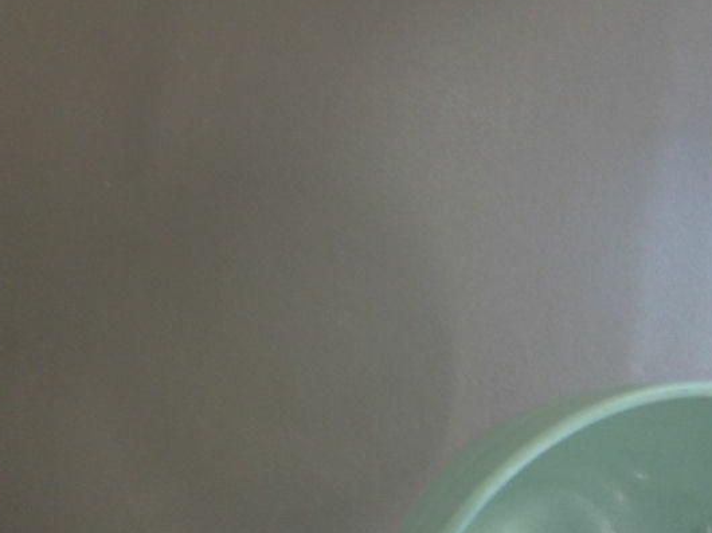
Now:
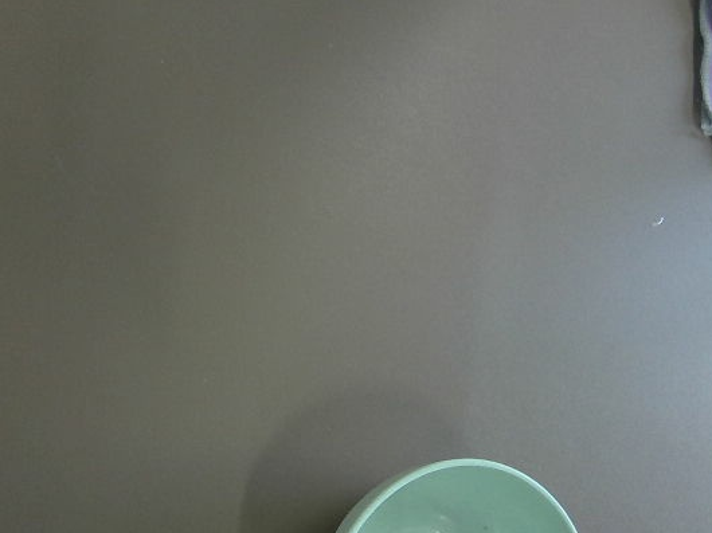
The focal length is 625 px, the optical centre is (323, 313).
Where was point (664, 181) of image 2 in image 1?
out of view
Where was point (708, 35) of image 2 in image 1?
out of view
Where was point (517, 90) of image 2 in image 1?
out of view
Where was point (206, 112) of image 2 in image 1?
out of view
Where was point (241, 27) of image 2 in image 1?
out of view
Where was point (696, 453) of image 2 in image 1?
out of view
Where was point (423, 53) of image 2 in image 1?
out of view
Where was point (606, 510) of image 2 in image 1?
out of view
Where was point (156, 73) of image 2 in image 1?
out of view
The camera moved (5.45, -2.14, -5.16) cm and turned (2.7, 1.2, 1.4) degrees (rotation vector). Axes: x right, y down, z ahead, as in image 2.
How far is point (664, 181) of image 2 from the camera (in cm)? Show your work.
Match in image 1: out of view, so can't triangulate
Depth by eye: about 40.8 cm
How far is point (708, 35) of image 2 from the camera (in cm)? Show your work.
Match in image 1: out of view, so can't triangulate
Depth by eye: about 43.2 cm
